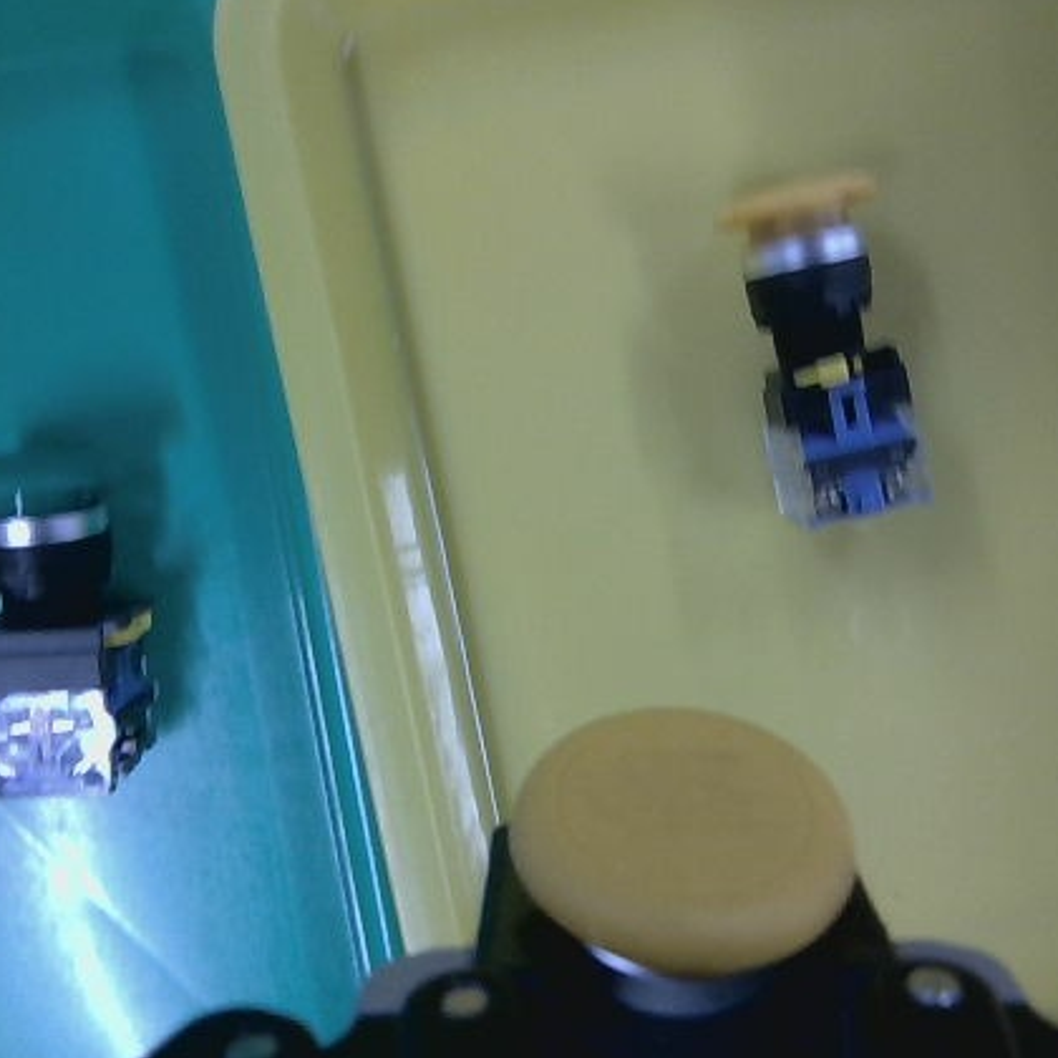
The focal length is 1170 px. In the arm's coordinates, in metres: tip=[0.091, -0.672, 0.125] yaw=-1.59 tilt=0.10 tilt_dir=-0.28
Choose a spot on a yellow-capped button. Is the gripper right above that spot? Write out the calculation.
Yellow-capped button: pixel (686, 842)
Spot straight below the gripper: (663, 895)
Offset right in the picture: about 0.000 m
Offset up in the picture: about 0.017 m
Picture right, in the arm's axes = (cos(yaw), sin(yaw)) = (cos(-1.59), sin(-1.59)) = (-0.019, -1.000)
Picture up, in the arm's axes = (-sin(yaw), cos(yaw)) = (1.000, -0.019)
Move = offset right * picture right + offset up * picture up = 0.000 * (-0.019, -1.000) + 0.017 * (1.000, -0.019) = (0.017, 0.000) m
New position = tip + move = (0.091, -0.672) + (0.017, 0.000) = (0.108, -0.672) m
Distance to move = sqrt(0.017^2 + 0.000^2) = 0.017 m
Lined up (within 0.02 m)? 0.017 < 0.02, so yes
